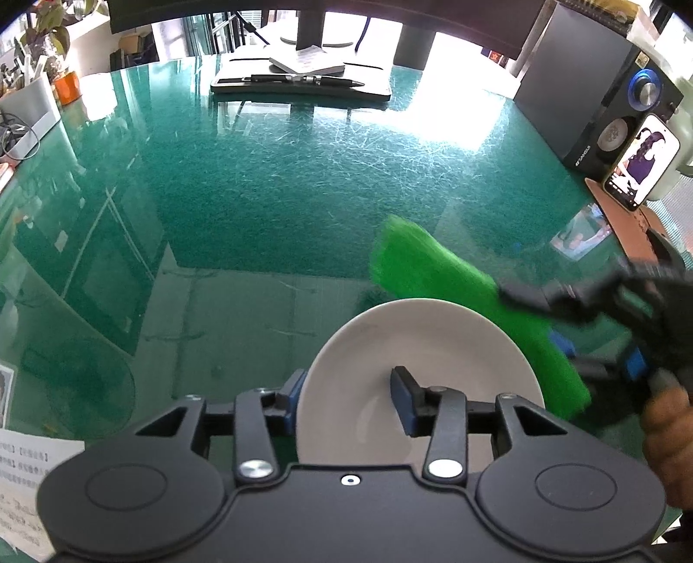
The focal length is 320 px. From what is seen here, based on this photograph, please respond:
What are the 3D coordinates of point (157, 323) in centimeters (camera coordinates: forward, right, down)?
(17.2, -11.9, 1.4)

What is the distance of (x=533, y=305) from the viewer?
14.1cm

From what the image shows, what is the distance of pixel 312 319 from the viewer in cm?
19.2

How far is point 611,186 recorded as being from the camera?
0.346 meters

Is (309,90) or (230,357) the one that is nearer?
(230,357)

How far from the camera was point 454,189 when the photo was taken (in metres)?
0.276

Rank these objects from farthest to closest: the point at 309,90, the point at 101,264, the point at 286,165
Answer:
the point at 309,90
the point at 286,165
the point at 101,264

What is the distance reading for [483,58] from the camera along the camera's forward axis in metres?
0.710

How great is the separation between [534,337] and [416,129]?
27.0 centimetres

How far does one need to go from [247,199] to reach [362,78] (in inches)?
9.89

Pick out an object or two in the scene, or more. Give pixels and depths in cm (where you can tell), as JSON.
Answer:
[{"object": "bench", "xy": [269, 182], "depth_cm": 24.1}, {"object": "green cloth", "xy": [455, 295]}, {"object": "white bowl", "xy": [425, 347], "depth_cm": 14.4}, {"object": "speaker", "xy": [607, 100]}]

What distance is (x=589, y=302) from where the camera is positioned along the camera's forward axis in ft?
0.427

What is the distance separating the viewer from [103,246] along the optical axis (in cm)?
18.8

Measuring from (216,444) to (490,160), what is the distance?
36.9cm

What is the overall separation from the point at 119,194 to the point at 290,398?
24.3 centimetres

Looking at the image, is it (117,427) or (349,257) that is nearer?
(117,427)

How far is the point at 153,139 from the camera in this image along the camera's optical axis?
0.251 meters

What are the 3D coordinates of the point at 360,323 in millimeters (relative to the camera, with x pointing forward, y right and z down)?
(131, 4, 9)
